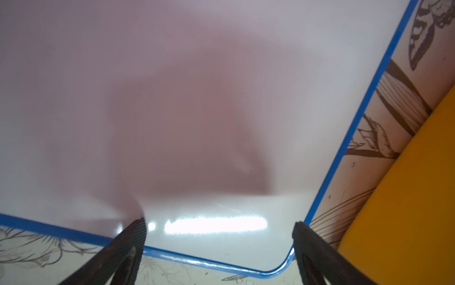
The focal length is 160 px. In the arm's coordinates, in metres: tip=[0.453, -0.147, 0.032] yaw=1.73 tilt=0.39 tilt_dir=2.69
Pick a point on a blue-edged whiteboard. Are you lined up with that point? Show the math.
Blue-edged whiteboard: pixel (172, 98)
Where the gripper would land: (215, 216)
Error right in the image ≈ -0.024 m
Error up in the image ≈ 0.072 m
Image right, in the arm's axes = (cos(yaw), sin(yaw)) = (cos(1.73), sin(1.73)) = (-0.159, 0.987)
Image up, in the arm's axes = (-sin(yaw), cos(yaw)) = (-0.987, -0.159)
Move = error right × image right + error up × image up = -0.024 × (-0.159, 0.987) + 0.072 × (-0.987, -0.159) = (-0.067, -0.035) m
New position = tip + move = (0.453, -0.147) + (-0.067, -0.035) = (0.386, -0.182) m
Distance to move = √((-0.067)² + (-0.035)²) = 0.076 m
Lined up (within 0.02 m)? 0.076 ≥ 0.02, so no
